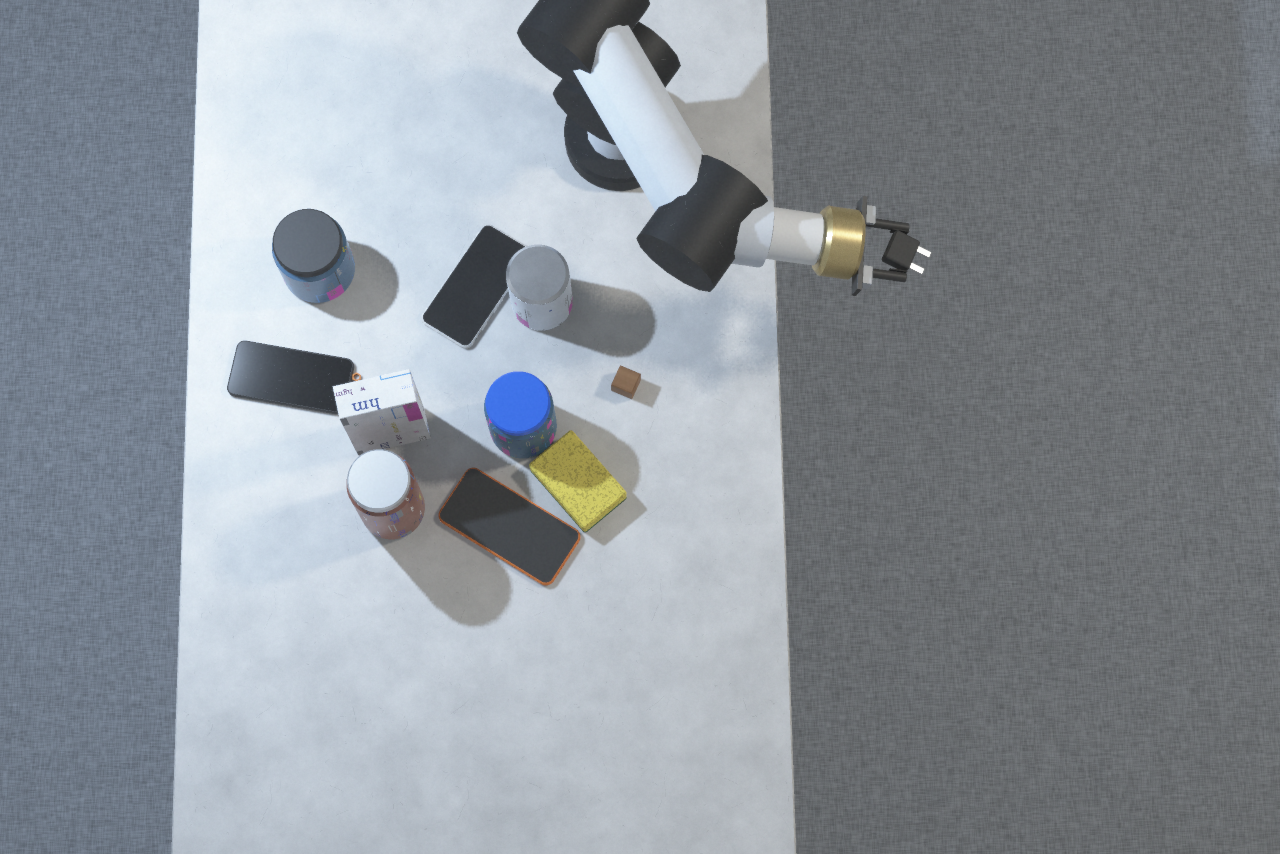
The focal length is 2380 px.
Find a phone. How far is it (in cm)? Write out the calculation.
Pixel: (473, 288)
Edge pixels: (443, 336), (509, 236)
Size in the image = √((509 − 443)² + (336 − 236)²) = 120 px
Actual size ≈ 14.8 cm
Depth = focal length × actual size / size in the image = 2380 × 14.8 / 120 = 293.5 cm
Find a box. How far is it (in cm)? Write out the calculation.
Pixel: (382, 411)
Edge pixels: (341, 421), (422, 403)
Size in the image = √((422 − 341)² + (421 − 403)²) = 83 px
Actual size ≈ 9.3 cm
Depth = focal length × actual size / size in the image = 2380 × 9.3 / 83 = 266.7 cm
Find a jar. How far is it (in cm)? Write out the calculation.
Pixel: (520, 414)
Edge pixels: (487, 421), (553, 408)
Size in the image = √((553 − 487)² + (421 − 408)²) = 67 px
Actual size ≈ 7.7 cm
Depth = focal length × actual size / size in the image = 2380 × 7.7 / 67 = 273.5 cm
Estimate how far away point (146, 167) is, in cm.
365.5
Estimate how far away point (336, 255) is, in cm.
278.0
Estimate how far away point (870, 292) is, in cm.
359.1
